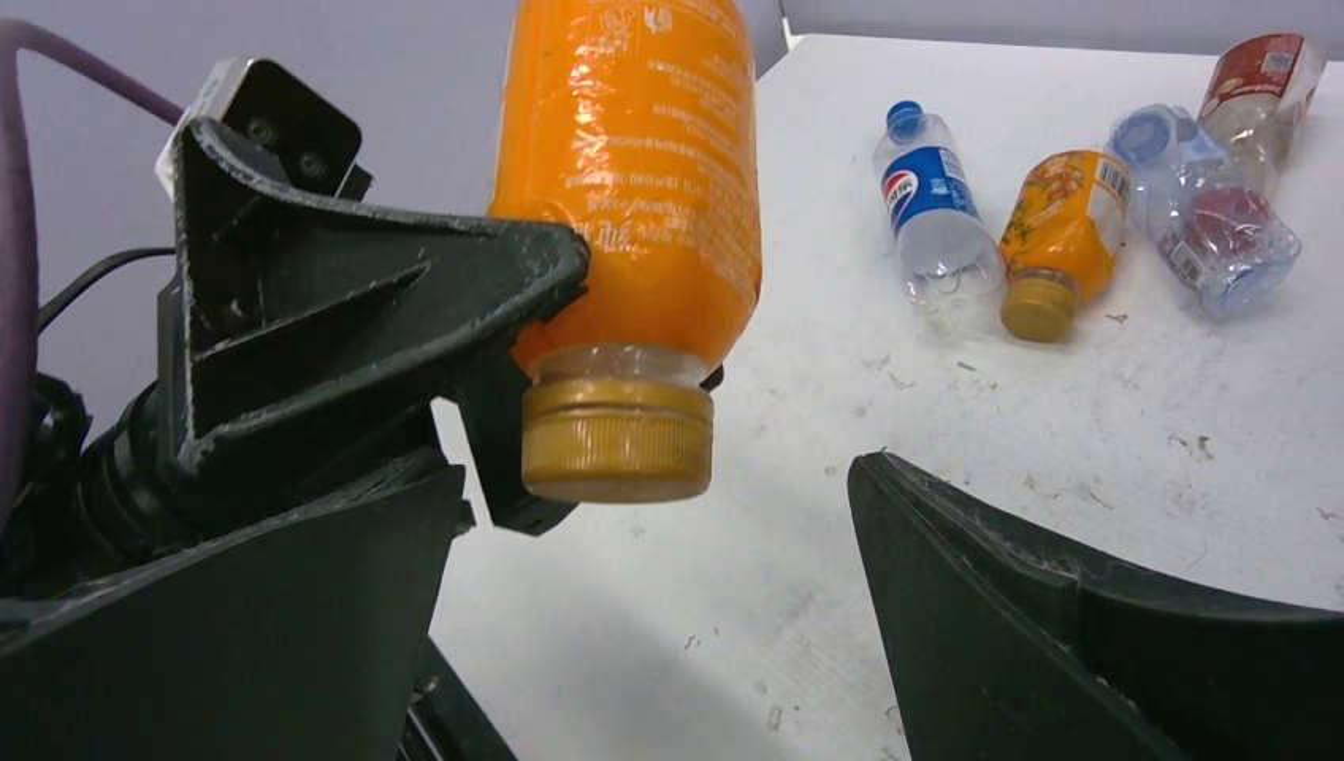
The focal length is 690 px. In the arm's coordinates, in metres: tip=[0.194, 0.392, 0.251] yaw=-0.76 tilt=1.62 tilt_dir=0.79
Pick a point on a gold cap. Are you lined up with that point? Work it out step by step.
Gold cap: at (618, 432)
Spot straight below the gripper: (653, 463)
Gap right in the picture ≈ 0.002 m
Gap up in the picture ≈ -0.009 m (measured in the arm's xy plane; from this camera angle, the point appears above the landing spot)
Picture right, in the arm's axes = (cos(yaw), sin(yaw)) = (cos(-0.76), sin(-0.76)) = (0.725, -0.689)
Picture up, in the arm's axes = (-sin(yaw), cos(yaw)) = (0.689, 0.725)
Move = gap right × picture right + gap up × picture up = 0.002 × (0.725, -0.689) + (-0.009) × (0.689, 0.725) = (-0.005, -0.008) m
Target = tip + move = (0.194, 0.392) + (-0.005, -0.008) = (0.189, 0.384) m
Length of the move = √((-0.005)² + (-0.008)²) = 0.009 m
Lined up (within 0.02 m)? 0.009 < 0.02, so yes
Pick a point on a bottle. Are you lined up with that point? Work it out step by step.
Bottle: at (1061, 238)
Spot straight below the gripper: (653, 463)
Gap right in the picture ≈ 0.178 m
Gap up in the picture ≈ 0.245 m
Picture right, in the arm's axes = (cos(yaw), sin(yaw)) = (cos(-0.76), sin(-0.76)) = (0.725, -0.689)
Picture up, in the arm's axes = (-sin(yaw), cos(yaw)) = (0.689, 0.725)
Move = gap right × picture right + gap up × picture up = 0.178 × (0.725, -0.689) + 0.245 × (0.689, 0.725) = (0.298, 0.055) m
Target = tip + move = (0.194, 0.392) + (0.298, 0.055) = (0.492, 0.447) m
Length of the move = √(0.298² + 0.055²) = 0.303 m
Lined up (within 0.02 m)? 0.303 ≥ 0.02, so no
